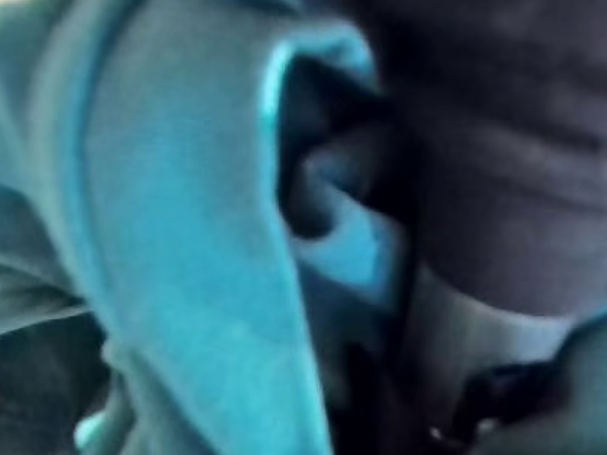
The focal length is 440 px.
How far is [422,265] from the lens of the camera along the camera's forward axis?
0.210 feet

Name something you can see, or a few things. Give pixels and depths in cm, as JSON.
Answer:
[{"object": "teal fabric", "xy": [174, 278], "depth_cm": 6.0}]

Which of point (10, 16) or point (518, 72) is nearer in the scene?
point (518, 72)

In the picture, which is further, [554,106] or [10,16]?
[10,16]

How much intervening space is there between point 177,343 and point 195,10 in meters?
0.042

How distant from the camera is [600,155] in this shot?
4.9 cm

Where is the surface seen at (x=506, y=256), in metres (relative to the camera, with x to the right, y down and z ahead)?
(0.027, 0.004, 0.056)

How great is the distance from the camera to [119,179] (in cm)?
6.0

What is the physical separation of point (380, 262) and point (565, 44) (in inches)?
1.43

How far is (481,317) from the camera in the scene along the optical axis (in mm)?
60

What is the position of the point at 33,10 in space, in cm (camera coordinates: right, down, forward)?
(-3.9, -3.2, 6.9)

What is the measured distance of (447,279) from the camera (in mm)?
61

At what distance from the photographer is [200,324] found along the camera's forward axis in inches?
2.37

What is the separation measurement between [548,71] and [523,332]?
1.42 inches

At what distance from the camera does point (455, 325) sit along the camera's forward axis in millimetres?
62

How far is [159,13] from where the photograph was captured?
5.6cm
